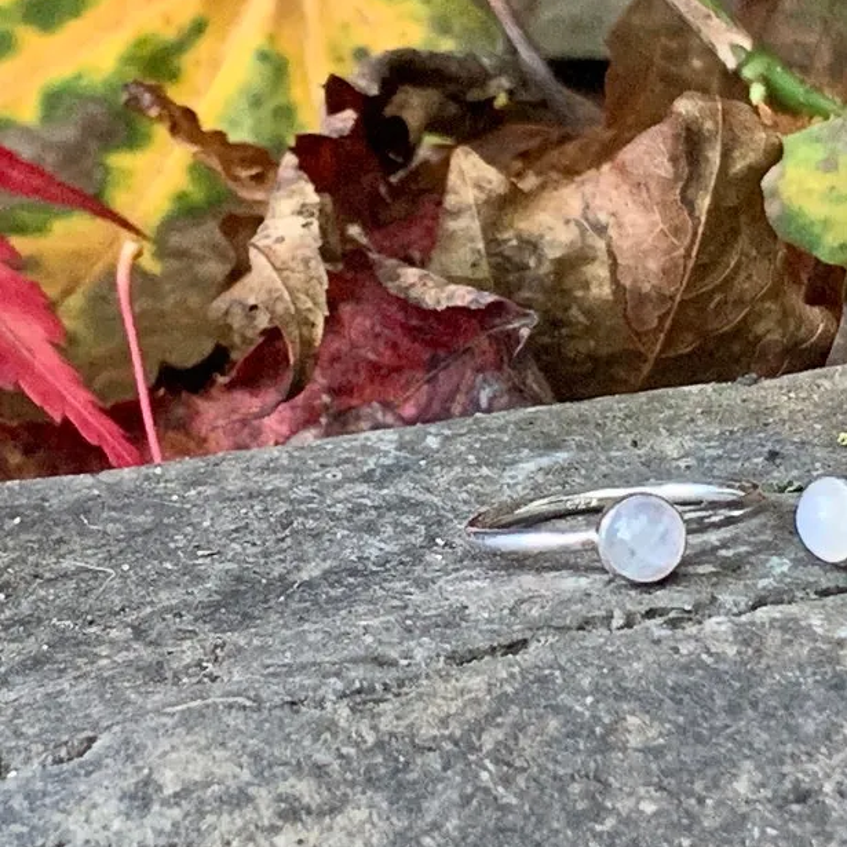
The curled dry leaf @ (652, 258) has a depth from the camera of sixteen centimetres.
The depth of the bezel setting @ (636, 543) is thirteen centimetres.
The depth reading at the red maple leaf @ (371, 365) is sixteen centimetres.
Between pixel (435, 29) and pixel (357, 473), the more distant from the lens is pixel (435, 29).
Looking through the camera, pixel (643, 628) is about thirteen centimetres away.
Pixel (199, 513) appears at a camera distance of fourteen centimetres.
